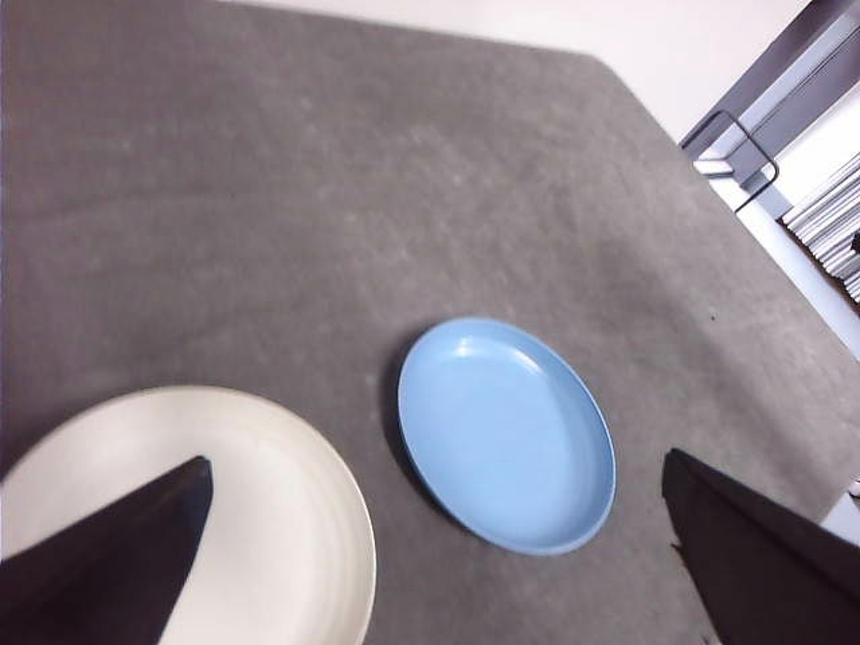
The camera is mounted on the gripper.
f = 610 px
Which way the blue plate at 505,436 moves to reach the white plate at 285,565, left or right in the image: left.
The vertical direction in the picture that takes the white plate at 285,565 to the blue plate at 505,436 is up.
